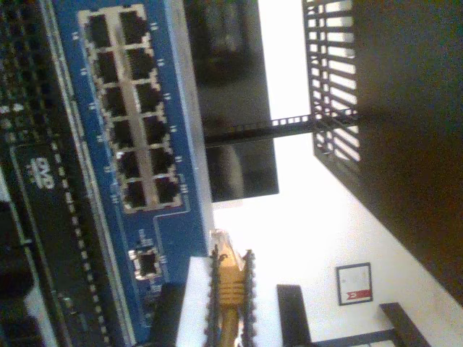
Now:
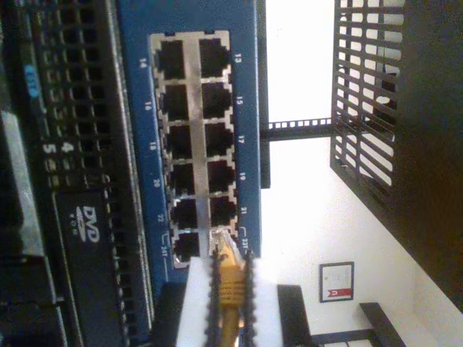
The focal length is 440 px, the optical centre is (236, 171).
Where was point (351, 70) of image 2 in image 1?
[321, 59]
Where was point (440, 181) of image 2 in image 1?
[392, 145]
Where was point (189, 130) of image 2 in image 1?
[121, 90]
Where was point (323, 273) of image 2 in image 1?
[339, 276]
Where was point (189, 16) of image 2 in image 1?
out of view
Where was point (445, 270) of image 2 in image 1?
[405, 227]
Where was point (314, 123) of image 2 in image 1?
[304, 119]
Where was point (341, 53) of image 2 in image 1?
[312, 45]
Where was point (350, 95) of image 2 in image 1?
[322, 83]
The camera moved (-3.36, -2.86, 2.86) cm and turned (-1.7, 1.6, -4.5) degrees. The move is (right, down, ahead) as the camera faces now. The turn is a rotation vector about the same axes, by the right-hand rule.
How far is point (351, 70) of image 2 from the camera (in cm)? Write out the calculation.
Match in image 1: (321, 59)
Lens distortion: small
Corrected for the turn = (321, 59) rotated by (1.7, -1.6, 4.5) degrees = (318, 52)
Disparity in x = 318 − 351 = -33 px
Pixels from centre = 318 − 236 = 82 px
Depth = (focal length × move right − pixels from centre × move ahead) ÷ disparity = (440 × (-3.36) − 82 × 2.86) ÷ (-33) = (-1478.4 − 234.52) ÷ (-33) = -1712.92 ÷ (-33) = 51.9 cm
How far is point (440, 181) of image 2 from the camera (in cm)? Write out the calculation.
Match in image 1: (392, 145)
Lens distortion: small
Corrected for the turn = (392, 145) rotated by (1.7, -1.6, 4.5) degrees = (381, 144)
Disparity in x = 381 − 440 = -59 px
Pixels from centre = 381 − 236 = 145 px
Depth = (focal length × move right − pixels from centre × move ahead) ÷ disparity = (440 × (-3.36) − 145 × 2.86) ÷ (-59) = (-1478.4 − 414.7) ÷ (-59) = -1893.1 ÷ (-59) = 32.1 cm
